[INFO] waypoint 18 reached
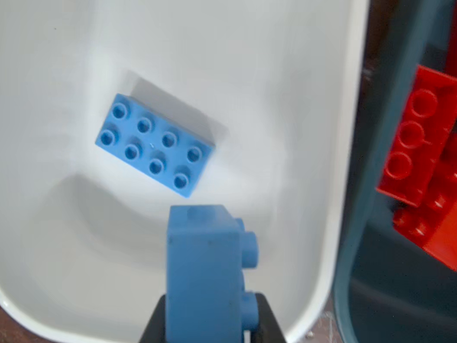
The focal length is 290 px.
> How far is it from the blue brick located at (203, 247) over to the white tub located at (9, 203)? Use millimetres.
I get 125mm.
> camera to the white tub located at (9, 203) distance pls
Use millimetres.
Roughly 143mm from the viewpoint.
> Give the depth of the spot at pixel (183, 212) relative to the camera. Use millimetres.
Somewhere near 94mm.
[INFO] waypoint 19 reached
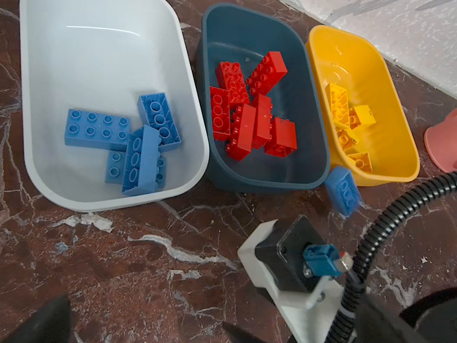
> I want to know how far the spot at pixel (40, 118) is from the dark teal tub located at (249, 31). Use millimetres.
About 305mm, straight-line.
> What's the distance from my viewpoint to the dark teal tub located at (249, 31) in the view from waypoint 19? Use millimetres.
It's 430mm away.
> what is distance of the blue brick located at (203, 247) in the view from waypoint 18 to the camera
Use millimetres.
About 74mm from the camera.
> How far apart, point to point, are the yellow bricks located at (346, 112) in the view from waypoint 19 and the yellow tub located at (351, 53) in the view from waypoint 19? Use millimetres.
~148mm
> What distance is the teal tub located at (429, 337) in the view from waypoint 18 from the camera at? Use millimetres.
176mm or so.
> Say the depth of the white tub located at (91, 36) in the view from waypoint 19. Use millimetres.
The depth is 347mm.
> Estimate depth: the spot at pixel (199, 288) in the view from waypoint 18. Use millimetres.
About 74mm from the camera.
